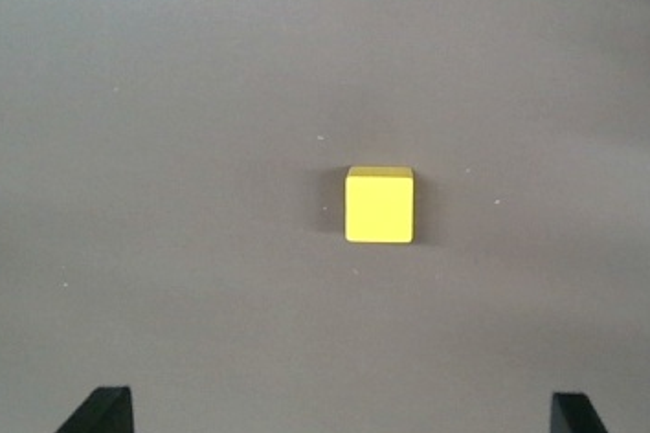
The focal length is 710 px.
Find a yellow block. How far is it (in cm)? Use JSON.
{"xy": [377, 206], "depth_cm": 52.6}
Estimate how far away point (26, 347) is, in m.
0.599
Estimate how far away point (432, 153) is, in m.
0.571
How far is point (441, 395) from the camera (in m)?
0.602
